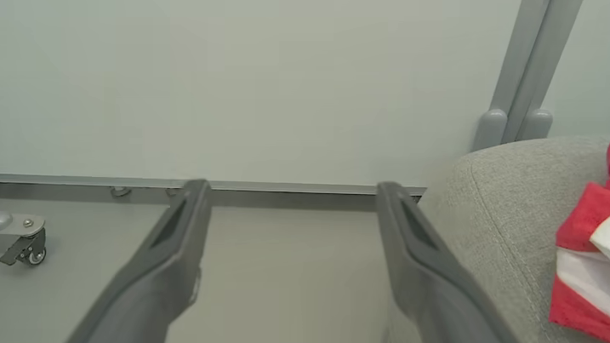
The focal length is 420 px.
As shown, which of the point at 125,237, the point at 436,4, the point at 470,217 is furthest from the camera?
the point at 125,237

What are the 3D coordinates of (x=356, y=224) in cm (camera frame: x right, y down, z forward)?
(9.2, 9.7, 77.4)

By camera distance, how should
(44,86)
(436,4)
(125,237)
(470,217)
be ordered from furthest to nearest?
(125,237)
(44,86)
(436,4)
(470,217)

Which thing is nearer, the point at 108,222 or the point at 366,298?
the point at 366,298

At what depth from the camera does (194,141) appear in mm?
692

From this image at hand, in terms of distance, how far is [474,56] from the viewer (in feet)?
1.974

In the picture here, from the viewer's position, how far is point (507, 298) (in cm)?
28.2

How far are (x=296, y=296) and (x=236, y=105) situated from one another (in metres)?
0.310

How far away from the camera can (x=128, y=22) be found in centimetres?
57.0

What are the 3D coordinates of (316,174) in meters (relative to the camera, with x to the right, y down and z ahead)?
(0.020, 0.006, 0.730)

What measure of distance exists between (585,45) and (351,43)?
1.063 feet

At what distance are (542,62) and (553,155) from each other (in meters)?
0.311

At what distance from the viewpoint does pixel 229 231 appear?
751 millimetres

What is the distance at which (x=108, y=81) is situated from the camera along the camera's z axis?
626 mm

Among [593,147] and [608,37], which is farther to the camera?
[608,37]

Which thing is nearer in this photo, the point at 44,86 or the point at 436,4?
the point at 436,4

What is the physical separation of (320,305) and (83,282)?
0.380 metres

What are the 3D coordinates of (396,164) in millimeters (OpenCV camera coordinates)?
(153, -11, 714)

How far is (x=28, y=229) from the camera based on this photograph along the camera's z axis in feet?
2.111

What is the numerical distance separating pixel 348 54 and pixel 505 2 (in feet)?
0.706

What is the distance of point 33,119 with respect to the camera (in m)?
0.666

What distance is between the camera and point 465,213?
1.156ft

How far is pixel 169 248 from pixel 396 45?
0.568m
